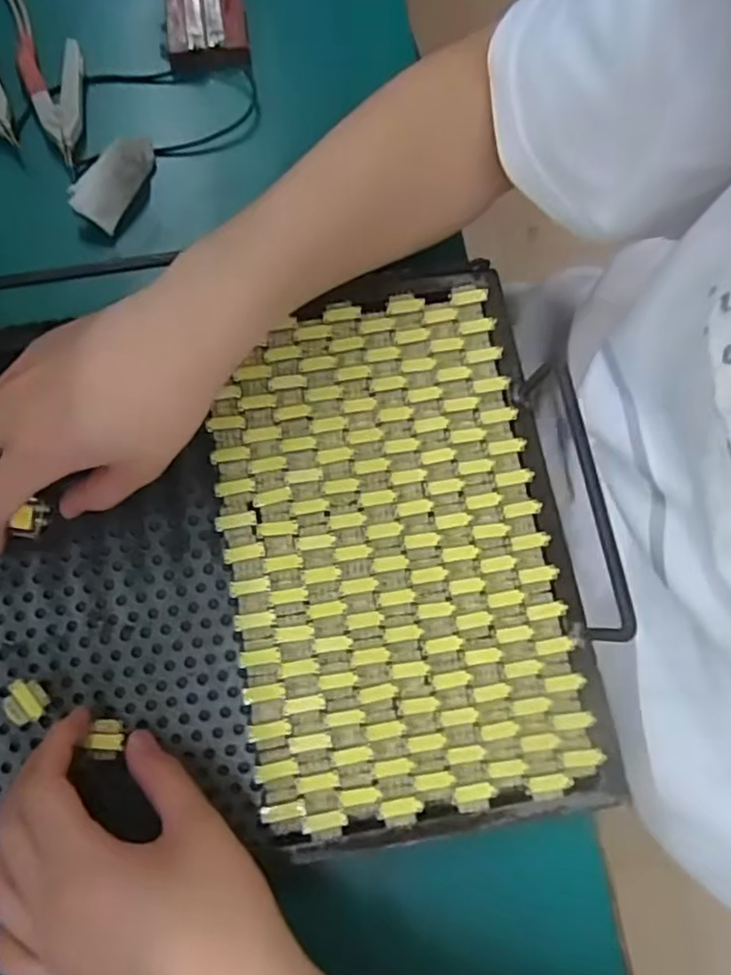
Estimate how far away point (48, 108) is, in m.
0.38
